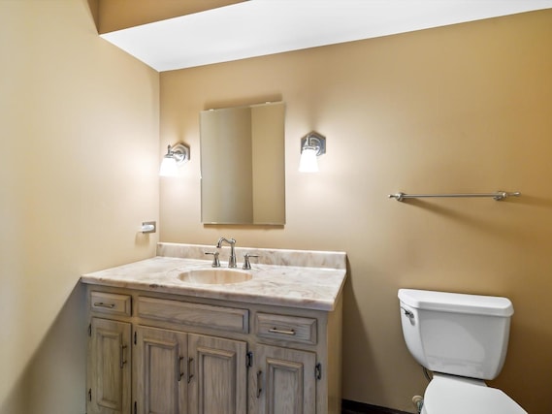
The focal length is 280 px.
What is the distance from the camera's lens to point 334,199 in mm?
1701

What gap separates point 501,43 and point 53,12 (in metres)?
2.31

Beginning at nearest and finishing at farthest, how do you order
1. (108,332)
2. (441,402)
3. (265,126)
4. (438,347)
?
(441,402)
(438,347)
(108,332)
(265,126)

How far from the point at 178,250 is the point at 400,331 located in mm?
1559

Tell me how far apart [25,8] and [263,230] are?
63.7 inches

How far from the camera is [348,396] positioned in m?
1.64

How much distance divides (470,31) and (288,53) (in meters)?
1.02

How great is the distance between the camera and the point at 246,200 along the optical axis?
193 centimetres

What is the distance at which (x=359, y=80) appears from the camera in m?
1.65

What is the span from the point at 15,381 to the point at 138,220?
0.98m

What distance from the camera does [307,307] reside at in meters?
1.16

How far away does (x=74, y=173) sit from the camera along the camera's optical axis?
5.16 ft

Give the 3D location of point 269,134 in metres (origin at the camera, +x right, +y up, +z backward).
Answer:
(-0.04, 0.48, -1.85)

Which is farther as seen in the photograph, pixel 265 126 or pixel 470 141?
pixel 265 126

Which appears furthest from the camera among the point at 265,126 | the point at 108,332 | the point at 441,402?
the point at 265,126

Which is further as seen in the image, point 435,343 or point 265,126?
point 265,126

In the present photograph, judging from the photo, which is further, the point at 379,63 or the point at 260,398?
the point at 379,63

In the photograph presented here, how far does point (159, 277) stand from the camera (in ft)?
5.03

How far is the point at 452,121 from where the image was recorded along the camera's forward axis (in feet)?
4.87

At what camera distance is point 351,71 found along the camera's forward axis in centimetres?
167

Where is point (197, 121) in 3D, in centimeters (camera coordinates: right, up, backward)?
(-56, 62, -205)

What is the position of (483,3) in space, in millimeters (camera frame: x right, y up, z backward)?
(1028, 1007, -1333)

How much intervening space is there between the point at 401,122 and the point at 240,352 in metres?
1.48
